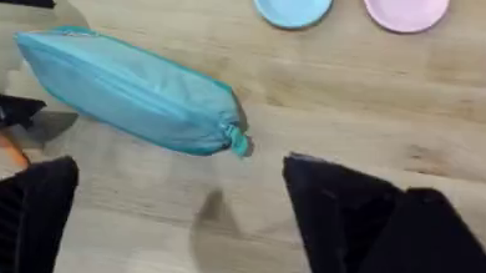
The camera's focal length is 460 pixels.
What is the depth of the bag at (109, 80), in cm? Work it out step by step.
Actual span ≈ 22.8 cm
Opposite edges: (17, 41), (245, 137)
Apparent span = √((245 - 17)² + (137 - 41)²) = 247 px
Distance = focal length × actual span / apparent span = 460 × 22.8 / 247 = 42.5 cm
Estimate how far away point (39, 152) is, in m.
0.496
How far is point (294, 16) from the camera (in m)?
0.469
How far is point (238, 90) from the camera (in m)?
0.473
